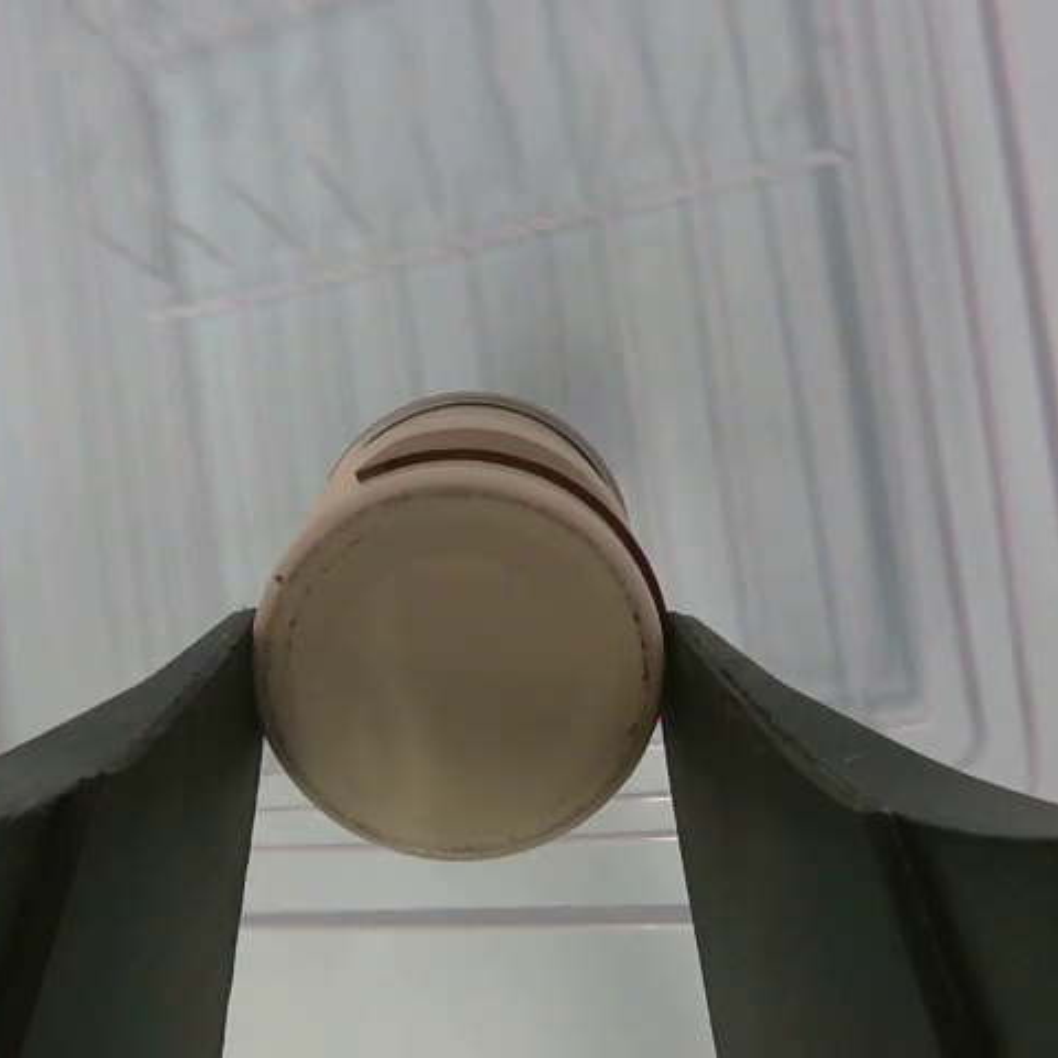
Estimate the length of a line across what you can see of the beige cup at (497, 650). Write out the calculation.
Real span ~ 6.2 cm
Edge pixels: (300, 536), (650, 738)
Span in pixels = sqrt((650 - 300)**2 + (738 - 536)**2) = 404 px
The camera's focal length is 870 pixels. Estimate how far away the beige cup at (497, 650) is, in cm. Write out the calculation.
Depth = focal length * real span / span in pixels = 870 * 6.2 / 404 = 13.4 cm
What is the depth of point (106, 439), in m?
0.39
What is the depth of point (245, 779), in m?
0.12
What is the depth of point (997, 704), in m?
0.29
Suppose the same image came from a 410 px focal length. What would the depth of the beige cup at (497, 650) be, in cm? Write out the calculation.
Depth = focal length * real span / span in pixels = 410 * 6.2 / 404 = 6.3 cm
